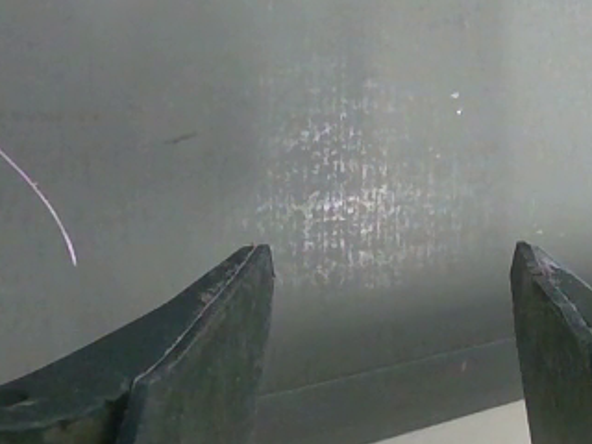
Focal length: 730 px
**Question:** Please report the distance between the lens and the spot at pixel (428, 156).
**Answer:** approximately 8.4 inches

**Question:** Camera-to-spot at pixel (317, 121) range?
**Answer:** approximately 7.8 inches

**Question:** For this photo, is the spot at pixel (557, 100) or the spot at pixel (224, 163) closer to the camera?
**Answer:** the spot at pixel (224, 163)

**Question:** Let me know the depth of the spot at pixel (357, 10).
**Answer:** approximately 7.7 inches

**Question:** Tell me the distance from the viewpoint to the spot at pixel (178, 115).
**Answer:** approximately 7.2 inches

